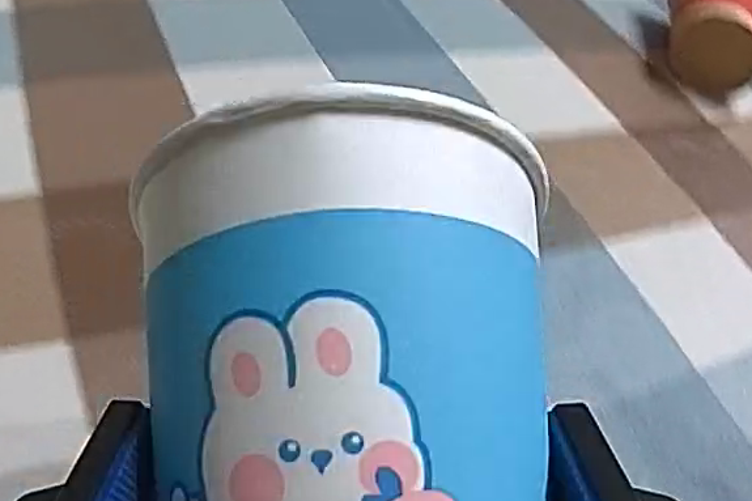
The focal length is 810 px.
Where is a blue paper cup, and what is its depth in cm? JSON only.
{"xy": [343, 427], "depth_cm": 9.0}
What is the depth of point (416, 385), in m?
0.09
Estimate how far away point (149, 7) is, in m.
0.35
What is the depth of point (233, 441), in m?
0.09
